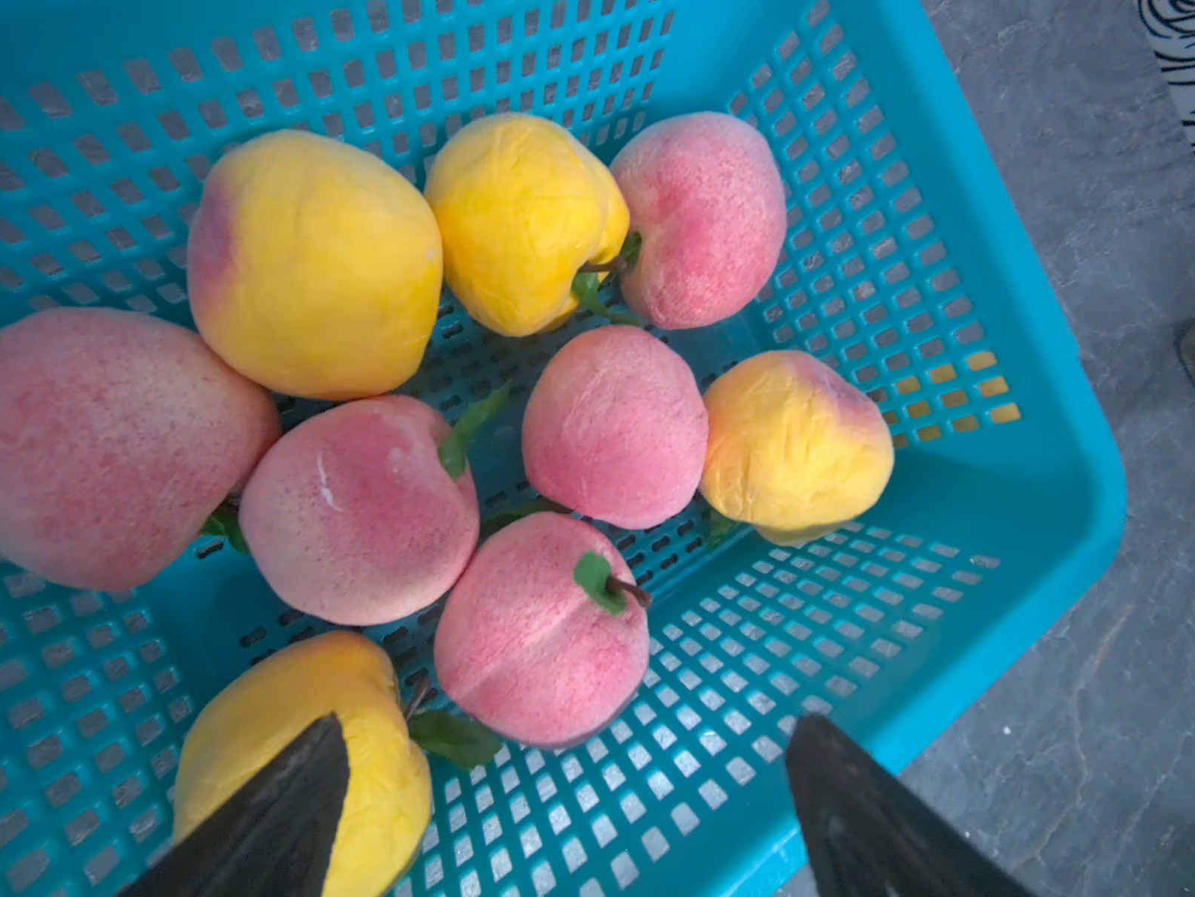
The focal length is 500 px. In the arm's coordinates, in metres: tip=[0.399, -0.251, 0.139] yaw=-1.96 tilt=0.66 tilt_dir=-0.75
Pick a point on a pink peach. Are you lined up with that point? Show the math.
Pink peach: pixel (697, 176)
Spot straight below the gripper: (513, 657)
Offset right in the picture ≈ 0.064 m
Offset up in the picture ≈ 0.156 m
Picture right, in the arm's axes = (cos(yaw), sin(yaw)) = (cos(-1.96), sin(-1.96)) = (-0.379, -0.925)
Picture up, in the arm's axes = (-sin(yaw), cos(yaw)) = (0.925, -0.379)
Move = offset right * picture right + offset up * picture up = 0.064 * (-0.379, -0.925) + 0.156 * (0.925, -0.379) = (0.120, -0.118) m
New position = tip + move = (0.399, -0.251) + (0.120, -0.118) = (0.519, -0.369) m
Length of the move = sqrt(0.120^2 + (-0.118)^2) = 0.168 m
Lined up (within 0.02 m)? 0.168 >= 0.02, so no
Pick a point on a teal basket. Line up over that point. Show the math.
Teal basket: pixel (45, 125)
Spot straight below the gripper: (513, 657)
Offset right in the picture ≈ -0.124 m
Offset up in the picture ≈ 0.131 m
Picture right, in the arm's axes = (cos(yaw), sin(yaw)) = (cos(-1.96), sin(-1.96)) = (-0.379, -0.925)
Picture up, in the arm's axes = (-sin(yaw), cos(yaw)) = (0.925, -0.379)
Move = offset right * picture right + offset up * picture up = -0.124 * (-0.379, -0.925) + 0.131 * (0.925, -0.379) = (0.168, 0.065) m
New position = tip + move = (0.399, -0.251) + (0.168, 0.065) = (0.567, -0.186) m
Length of the move = sqrt(0.168^2 + 0.065^2) = 0.180 m
Lined up to begin with (within 0.02 m)? 0.180 >= 0.02, so no
